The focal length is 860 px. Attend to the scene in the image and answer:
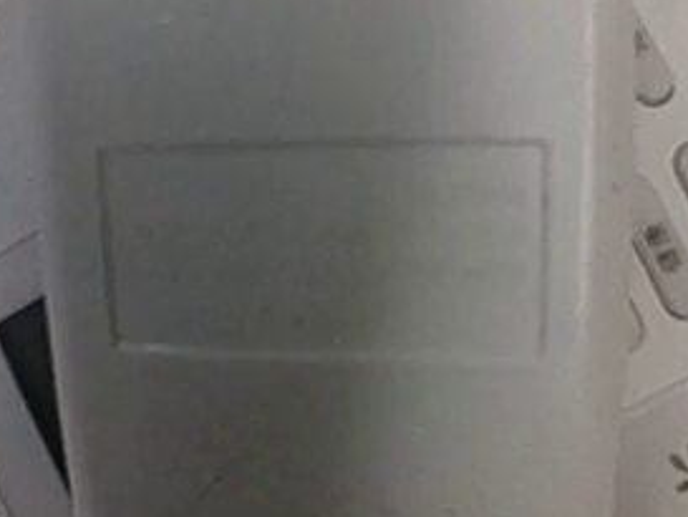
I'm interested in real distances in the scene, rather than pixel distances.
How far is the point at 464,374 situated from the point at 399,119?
2.2 cm

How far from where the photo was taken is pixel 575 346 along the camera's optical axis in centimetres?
7.2

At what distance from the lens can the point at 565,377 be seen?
0.072 m

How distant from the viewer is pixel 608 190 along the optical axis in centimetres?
6.9

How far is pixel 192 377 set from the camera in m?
0.077

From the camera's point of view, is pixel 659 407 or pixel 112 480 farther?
pixel 659 407

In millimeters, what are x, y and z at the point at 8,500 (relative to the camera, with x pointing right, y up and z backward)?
(-54, -39, -128)

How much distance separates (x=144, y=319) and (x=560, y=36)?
4.4cm

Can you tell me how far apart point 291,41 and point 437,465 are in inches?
1.53

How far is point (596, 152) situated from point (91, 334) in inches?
1.88

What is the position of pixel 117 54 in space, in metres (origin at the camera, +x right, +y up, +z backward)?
(-0.020, 0.018, -0.072)

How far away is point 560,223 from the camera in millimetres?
69

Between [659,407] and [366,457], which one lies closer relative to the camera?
[366,457]

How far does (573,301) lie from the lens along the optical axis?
0.232 ft

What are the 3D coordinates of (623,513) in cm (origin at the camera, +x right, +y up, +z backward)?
(3.7, -3.4, -10.8)

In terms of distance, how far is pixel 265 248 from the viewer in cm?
7.3

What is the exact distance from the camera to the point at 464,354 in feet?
0.238

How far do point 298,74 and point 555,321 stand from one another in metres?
0.030

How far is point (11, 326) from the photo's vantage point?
0.111 metres

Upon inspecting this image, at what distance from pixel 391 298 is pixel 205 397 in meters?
0.019
